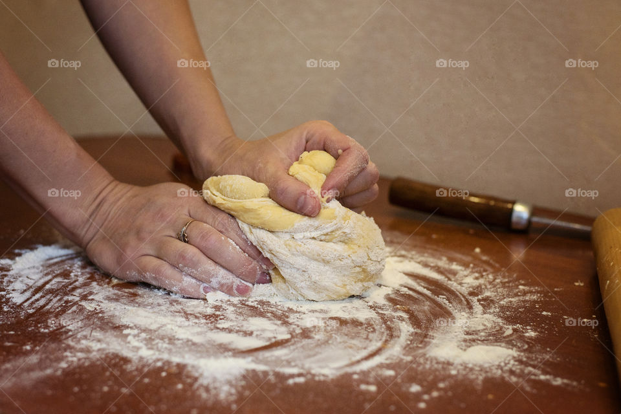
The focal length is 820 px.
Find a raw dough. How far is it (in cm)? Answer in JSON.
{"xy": [304, 239], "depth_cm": 69.1}
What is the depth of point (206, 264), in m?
0.695
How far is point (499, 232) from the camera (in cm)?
91.4
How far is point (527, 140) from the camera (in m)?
0.959
